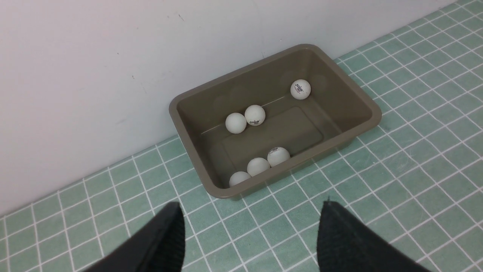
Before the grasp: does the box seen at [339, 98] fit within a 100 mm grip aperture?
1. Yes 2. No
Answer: 2. No
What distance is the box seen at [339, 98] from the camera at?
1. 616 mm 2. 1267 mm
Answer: 1. 616 mm
